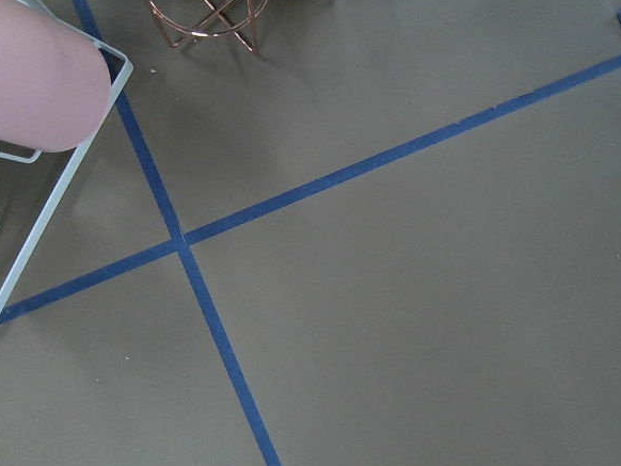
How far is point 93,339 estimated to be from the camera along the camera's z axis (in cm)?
36.4

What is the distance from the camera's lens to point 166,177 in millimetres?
373

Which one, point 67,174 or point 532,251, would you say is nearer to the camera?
point 67,174

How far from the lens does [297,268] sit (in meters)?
0.376

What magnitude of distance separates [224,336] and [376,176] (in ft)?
0.548

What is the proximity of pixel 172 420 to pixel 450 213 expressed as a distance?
26.1cm

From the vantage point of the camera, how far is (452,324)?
38.3cm

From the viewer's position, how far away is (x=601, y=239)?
0.394m

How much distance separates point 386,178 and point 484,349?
0.503 feet

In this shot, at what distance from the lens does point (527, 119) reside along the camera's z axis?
394 millimetres

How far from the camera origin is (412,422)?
1.239 ft

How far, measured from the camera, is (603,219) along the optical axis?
395 millimetres

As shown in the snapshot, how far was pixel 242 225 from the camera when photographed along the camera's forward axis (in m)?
0.375

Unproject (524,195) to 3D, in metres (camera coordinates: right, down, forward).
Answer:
(0.170, -0.030, 0.391)

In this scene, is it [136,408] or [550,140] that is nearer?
[136,408]

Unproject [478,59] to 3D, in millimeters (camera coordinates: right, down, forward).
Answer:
(134, -138, 393)

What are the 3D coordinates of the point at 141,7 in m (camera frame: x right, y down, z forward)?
(-0.127, -0.169, 0.376)

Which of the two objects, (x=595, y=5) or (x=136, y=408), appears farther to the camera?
(x=595, y=5)

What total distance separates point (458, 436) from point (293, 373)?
136 mm

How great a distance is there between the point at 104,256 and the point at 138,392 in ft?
0.338

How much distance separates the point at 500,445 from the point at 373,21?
345mm
